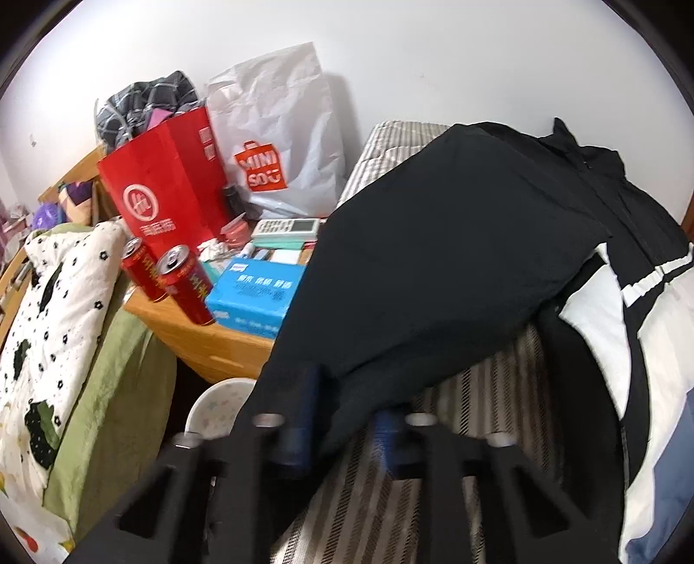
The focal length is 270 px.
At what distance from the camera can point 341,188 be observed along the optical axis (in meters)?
0.44

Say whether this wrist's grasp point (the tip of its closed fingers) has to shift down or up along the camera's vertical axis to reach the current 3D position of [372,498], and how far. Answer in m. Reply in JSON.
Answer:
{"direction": "down", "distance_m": 0.047}

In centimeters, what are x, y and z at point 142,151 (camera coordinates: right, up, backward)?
(-31.2, 23.0, -27.8)

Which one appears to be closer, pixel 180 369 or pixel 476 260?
pixel 476 260

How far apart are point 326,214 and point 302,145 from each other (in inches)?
5.12

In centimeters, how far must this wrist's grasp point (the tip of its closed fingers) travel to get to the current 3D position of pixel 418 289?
5.6

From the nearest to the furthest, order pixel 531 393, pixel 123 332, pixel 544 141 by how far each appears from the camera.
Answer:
pixel 531 393, pixel 544 141, pixel 123 332

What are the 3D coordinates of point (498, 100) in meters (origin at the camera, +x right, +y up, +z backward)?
(0.269, 0.346, -0.306)

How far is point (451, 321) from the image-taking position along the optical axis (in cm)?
11.6

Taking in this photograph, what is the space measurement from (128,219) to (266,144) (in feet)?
0.99

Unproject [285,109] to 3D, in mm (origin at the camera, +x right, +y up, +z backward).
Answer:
(-87, 287, -322)

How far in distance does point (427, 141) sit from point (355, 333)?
1.070ft

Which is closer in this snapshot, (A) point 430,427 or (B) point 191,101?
(A) point 430,427

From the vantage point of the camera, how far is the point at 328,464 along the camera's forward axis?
0.319ft

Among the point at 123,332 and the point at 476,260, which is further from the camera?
the point at 123,332

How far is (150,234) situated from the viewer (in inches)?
15.64

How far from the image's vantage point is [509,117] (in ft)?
1.06

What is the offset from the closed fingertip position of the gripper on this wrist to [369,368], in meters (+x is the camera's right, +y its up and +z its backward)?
(0.012, 0.005, 0.019)

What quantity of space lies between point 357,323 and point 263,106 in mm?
371

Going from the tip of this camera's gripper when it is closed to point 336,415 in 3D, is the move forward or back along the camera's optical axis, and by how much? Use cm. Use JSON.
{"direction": "back", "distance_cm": 3.3}

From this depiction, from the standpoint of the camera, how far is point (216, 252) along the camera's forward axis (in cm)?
41.8

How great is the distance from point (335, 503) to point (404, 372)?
64 mm

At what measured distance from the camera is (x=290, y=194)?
424mm

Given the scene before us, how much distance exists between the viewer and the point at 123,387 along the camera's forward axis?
412 millimetres

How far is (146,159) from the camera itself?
29.1cm

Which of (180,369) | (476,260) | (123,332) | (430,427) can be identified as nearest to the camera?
(430,427)

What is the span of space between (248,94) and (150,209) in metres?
0.25
